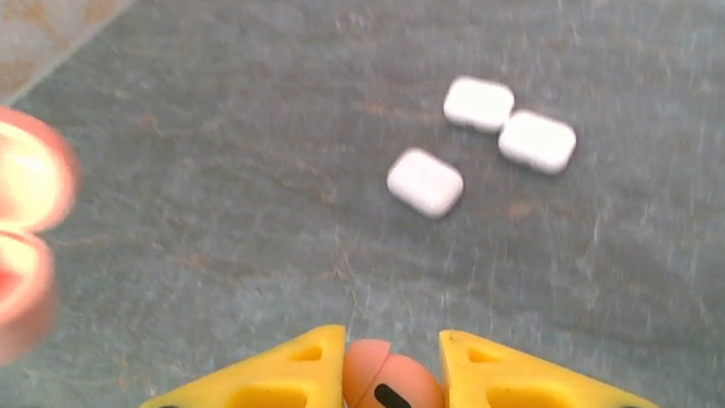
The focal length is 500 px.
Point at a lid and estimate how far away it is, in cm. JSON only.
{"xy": [28, 167], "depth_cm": 8.9}
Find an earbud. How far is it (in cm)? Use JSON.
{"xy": [394, 395], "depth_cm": 8.3}
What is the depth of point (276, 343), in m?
0.373
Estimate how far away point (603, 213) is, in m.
0.391
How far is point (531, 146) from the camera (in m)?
0.411
